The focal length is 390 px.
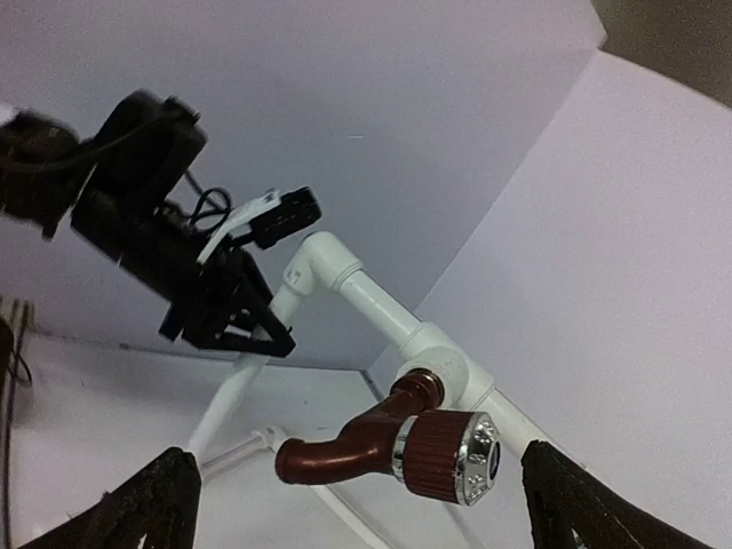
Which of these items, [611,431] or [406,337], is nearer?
[406,337]

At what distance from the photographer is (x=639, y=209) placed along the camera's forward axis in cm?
54.9

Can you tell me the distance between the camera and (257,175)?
1.729 ft

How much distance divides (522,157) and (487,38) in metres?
0.273

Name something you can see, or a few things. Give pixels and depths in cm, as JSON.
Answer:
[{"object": "white tee", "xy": [448, 364], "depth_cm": 23.6}]

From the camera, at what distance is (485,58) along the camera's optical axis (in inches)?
22.01

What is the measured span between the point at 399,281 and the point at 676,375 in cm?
55.0

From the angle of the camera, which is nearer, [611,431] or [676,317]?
[676,317]

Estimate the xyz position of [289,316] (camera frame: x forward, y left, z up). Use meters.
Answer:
(0.315, 0.055, -0.033)

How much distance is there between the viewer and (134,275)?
26.8cm

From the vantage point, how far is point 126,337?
569mm

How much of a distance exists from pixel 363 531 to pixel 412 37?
736 millimetres

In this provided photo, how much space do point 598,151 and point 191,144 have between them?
0.691 meters

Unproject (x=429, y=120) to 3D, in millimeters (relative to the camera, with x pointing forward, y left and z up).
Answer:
(591, -115, 247)

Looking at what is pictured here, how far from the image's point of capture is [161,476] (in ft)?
0.243

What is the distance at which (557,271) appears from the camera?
65.1 centimetres

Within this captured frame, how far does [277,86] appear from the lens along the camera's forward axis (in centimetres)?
46.1

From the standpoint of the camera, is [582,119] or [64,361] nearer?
[64,361]
